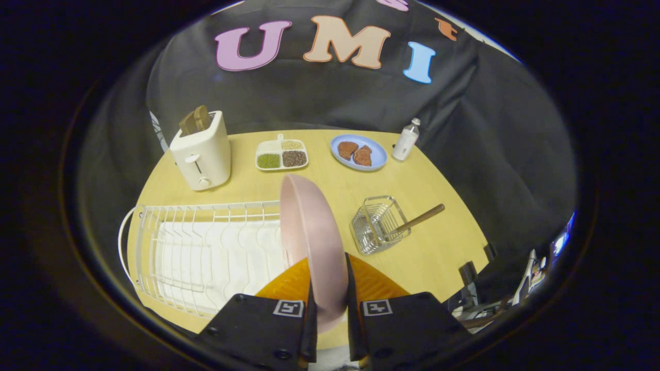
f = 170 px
Along the viewing direction, how far away is the point at <381, 169>?
A) 96.8 cm B) 56.2 cm
Answer:
B) 56.2 cm
Of the basket @ <379, 224> and the pink plate @ <312, 242>, is the latter farther from the camera?
A) Yes B) No
Answer:
B) No
Tell me whether the point at <217, 147> is closer to the camera than the point at <381, 304>.
A) Yes B) No
Answer:
B) No
